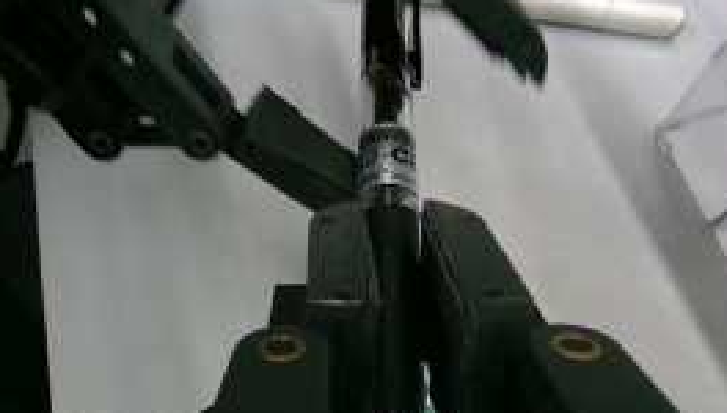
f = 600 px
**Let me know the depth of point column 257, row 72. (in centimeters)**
24.6 cm

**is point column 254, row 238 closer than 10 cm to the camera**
no

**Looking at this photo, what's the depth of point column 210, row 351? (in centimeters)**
20.3 cm

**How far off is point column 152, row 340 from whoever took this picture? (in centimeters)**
20.5 cm

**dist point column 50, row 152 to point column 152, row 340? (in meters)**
0.092 m

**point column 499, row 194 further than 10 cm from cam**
yes

